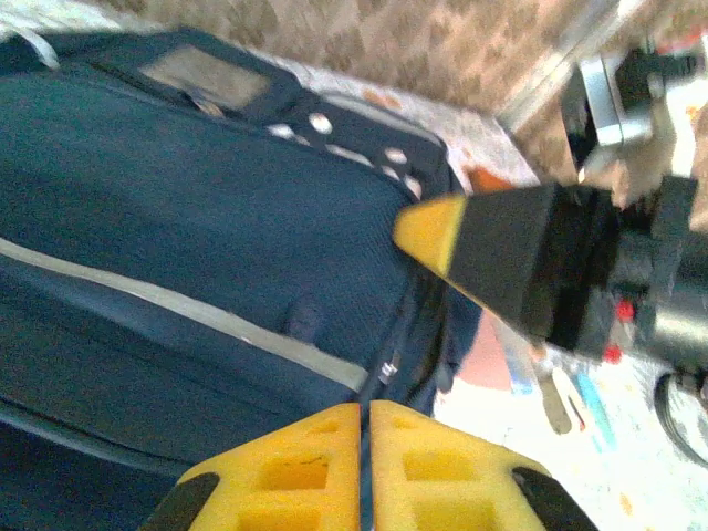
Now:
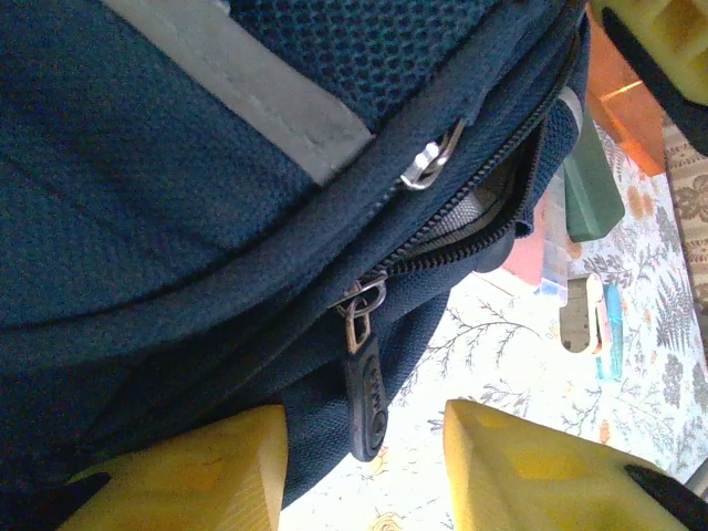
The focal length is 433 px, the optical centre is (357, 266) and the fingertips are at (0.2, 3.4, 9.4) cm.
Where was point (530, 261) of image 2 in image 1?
[498, 375]
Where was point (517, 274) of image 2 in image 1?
[490, 388]
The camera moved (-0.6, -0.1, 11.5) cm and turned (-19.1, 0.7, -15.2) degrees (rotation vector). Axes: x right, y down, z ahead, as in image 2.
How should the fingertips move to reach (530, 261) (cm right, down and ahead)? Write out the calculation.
Match in image 1: (498, 375)
Lens distortion: small
Corrected for the turn = (498, 375) rotated by (19.1, -0.7, 15.2) degrees = (473, 261)
Shift in x = 473 - 530 = -57 px
Pixels from centre = 473 - 357 = 116 px
Depth = (focal length · move right - pixels from centre · move ahead) / shift = (433 · (-0.6) - 116 · 11.5) / (-57) = (-259.8 - 1334) / (-57) = -1593.8 / (-57) = 28.0 cm
Right of the camera = (x - centre x) · depth / focal length = (530 - 357) · 28.0 / 433 = 11.2 cm
Down from the camera = (y - centre y) · depth / focal length = (261 - 266) · 28.0 / 433 = -0.3 cm
Offset = (right, down, depth) - fingertips = (11.2, -0.3, 28.0) - (0.2, 3.4, 9.4) = (11.0, -3.7, 18.6) cm
If I closed now, would that point be between the fingertips? no
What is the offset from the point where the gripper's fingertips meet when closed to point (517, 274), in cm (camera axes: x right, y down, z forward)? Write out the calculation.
Match in image 1: (490, 388)
Lens distortion: small
Corrected for the turn = (490, 388) rotated by (19.1, -0.7, 15.2) degrees = (462, 270)
Shift in x = 462 - 517 = -55 px
Pixels from centre = 462 - 357 = 105 px
Depth = (focal length · move right - pixels from centre · move ahead) / shift = (433 · (-0.6) - 105 · 11.5) / (-55) = (-259.8 - 1207.5) / (-55) = -1467.3 / (-55) = 26.7 cm
Right of the camera = (x - centre x) · depth / focal length = (517 - 357) · 26.7 / 433 = 9.9 cm
Down from the camera = (y - centre y) · depth / focal length = (274 - 266) · 26.7 / 433 = 0.5 cm
Offset = (right, down, depth) - fingertips = (9.9, 0.5, 26.7) - (0.2, 3.4, 9.4) = (9.7, -2.9, 17.3) cm
If I closed now, would that point be between the fingertips? no
